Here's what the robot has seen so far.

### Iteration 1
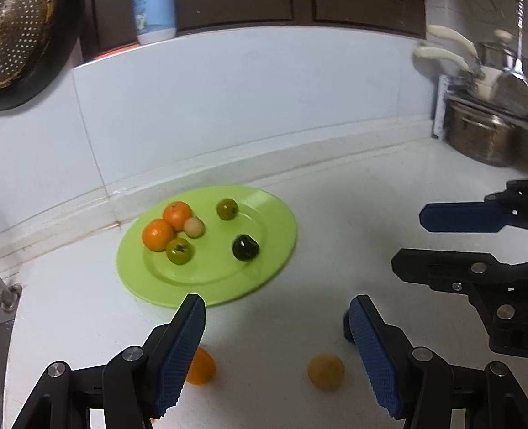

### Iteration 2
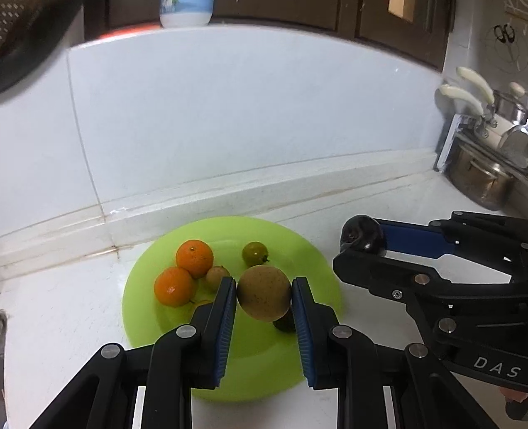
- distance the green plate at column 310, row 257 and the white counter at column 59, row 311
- 30 cm
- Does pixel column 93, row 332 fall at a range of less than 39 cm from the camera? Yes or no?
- yes
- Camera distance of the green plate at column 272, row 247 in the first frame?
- 30 cm
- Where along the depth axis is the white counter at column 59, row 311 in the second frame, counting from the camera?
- 21 cm
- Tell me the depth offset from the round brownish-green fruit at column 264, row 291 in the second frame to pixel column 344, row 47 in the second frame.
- 17 cm
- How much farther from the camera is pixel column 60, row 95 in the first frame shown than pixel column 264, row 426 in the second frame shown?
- 13 cm
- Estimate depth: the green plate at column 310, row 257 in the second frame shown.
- 28 cm
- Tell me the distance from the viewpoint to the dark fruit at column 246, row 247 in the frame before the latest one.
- 29 cm
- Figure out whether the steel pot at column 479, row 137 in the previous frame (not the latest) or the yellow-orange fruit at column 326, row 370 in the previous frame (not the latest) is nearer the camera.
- the yellow-orange fruit
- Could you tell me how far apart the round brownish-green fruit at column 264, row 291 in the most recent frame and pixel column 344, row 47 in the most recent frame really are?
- 33 cm
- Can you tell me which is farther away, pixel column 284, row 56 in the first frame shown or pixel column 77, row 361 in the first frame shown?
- pixel column 284, row 56 in the first frame shown
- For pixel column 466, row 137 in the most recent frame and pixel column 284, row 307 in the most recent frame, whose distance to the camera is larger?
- pixel column 466, row 137 in the most recent frame
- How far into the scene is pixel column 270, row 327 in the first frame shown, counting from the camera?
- 23 cm
